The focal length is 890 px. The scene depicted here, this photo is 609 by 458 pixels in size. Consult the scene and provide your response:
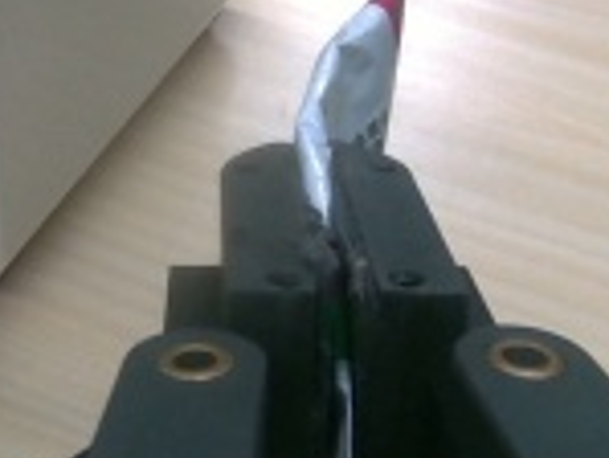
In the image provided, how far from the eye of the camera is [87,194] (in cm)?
23.5

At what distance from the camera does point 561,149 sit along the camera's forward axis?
28.1 centimetres

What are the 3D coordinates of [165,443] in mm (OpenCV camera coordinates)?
(-10, 15, 62)

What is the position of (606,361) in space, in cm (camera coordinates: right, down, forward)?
(7.3, 3.2, 22.9)

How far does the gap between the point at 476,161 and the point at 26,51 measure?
0.151m

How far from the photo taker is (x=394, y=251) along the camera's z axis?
0.086m

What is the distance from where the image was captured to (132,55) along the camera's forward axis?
0.214 m

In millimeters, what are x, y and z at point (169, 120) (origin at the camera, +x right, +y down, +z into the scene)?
(-40, -32, 260)

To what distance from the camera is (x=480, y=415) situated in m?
0.069

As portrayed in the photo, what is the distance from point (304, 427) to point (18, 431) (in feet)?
0.405

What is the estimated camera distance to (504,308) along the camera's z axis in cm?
23.4

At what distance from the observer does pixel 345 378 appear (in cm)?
8.5

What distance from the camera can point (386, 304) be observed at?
3.13 inches

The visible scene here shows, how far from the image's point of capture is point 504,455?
6.5cm

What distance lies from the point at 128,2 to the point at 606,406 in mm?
157

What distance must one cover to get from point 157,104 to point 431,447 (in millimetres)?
199
